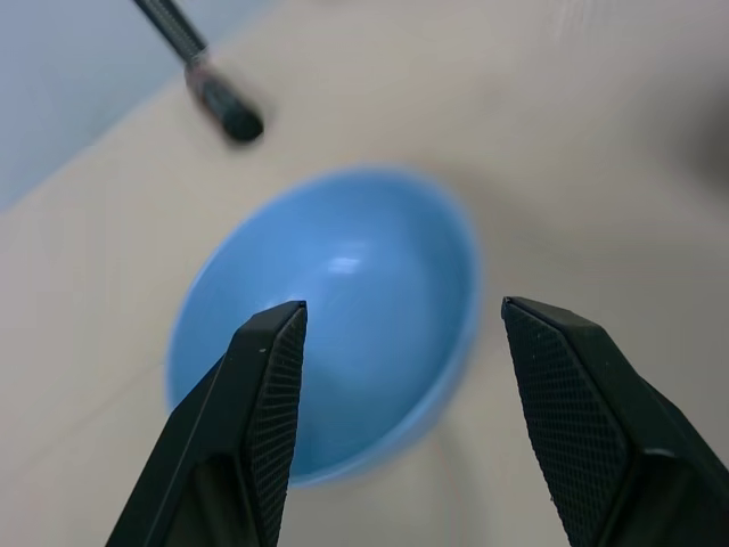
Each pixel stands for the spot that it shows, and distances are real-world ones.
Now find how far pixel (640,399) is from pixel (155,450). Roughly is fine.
3 inches
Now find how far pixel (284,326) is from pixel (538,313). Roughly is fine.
2 inches
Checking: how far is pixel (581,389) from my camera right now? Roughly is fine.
3 inches
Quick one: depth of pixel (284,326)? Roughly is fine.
3 inches
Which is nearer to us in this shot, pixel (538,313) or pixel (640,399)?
pixel (640,399)
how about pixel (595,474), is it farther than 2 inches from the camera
yes
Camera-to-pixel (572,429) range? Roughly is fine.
3 inches
